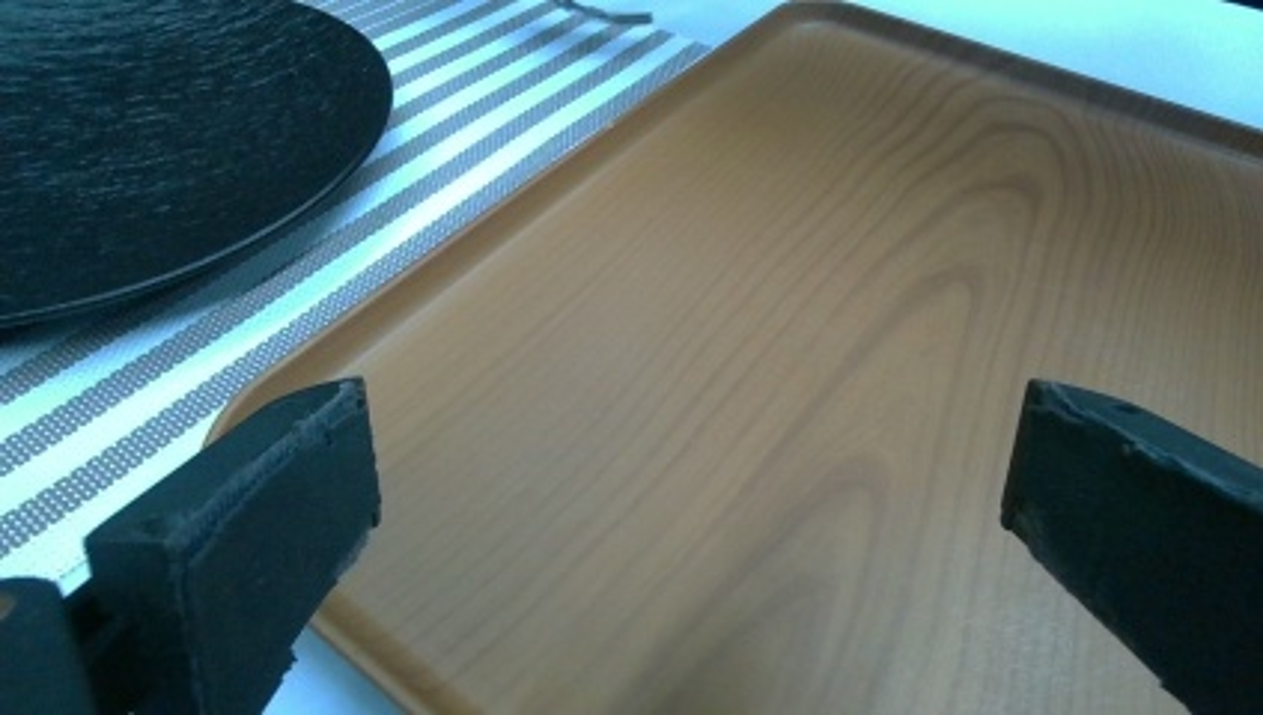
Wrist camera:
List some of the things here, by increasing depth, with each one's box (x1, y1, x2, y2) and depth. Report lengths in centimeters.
1. striped placemat: [0, 0, 706, 590], 17.4 cm
2. brown wooden tray: [223, 6, 1263, 715], 18.3 cm
3. black round plate: [0, 0, 393, 325], 23.9 cm

